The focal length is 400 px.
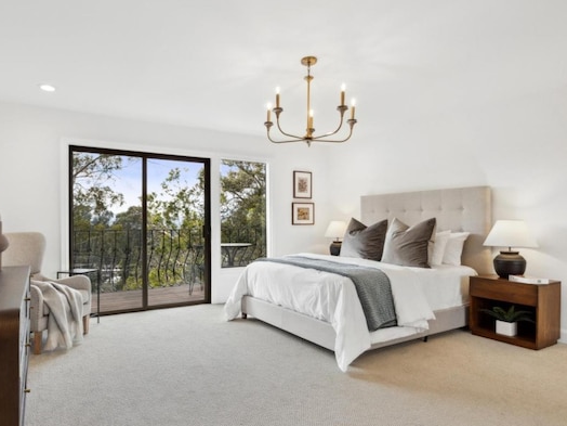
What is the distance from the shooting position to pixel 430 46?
9.39 feet

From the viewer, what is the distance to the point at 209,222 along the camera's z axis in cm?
548

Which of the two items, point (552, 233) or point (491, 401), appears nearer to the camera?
point (491, 401)

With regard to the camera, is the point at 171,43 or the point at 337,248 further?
the point at 337,248

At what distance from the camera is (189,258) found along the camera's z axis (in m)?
5.45

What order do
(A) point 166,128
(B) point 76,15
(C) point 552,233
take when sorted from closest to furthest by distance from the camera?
(B) point 76,15 < (C) point 552,233 < (A) point 166,128

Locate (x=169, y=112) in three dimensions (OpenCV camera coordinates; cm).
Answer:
(-133, -117, 460)

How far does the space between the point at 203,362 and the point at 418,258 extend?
2.36 m

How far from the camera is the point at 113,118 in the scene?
4817 millimetres

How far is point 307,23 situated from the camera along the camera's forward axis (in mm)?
2501

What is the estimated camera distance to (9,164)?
4.18 metres

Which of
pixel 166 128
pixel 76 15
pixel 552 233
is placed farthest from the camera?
pixel 166 128

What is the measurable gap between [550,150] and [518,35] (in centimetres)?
164

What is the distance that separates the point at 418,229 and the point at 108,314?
3.74m

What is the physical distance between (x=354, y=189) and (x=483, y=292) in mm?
2628

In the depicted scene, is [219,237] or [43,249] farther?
[219,237]

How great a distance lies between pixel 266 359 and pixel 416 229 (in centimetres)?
215

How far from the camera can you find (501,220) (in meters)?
4.05

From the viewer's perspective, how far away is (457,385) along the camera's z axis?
275 cm

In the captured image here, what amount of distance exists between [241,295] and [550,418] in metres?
3.04

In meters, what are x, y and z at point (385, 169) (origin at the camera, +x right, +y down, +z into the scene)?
(1.44, -0.61, 5.60)

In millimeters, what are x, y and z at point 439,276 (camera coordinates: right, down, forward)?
(1528, 624, 3888)

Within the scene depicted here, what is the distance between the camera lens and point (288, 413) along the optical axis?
2362mm
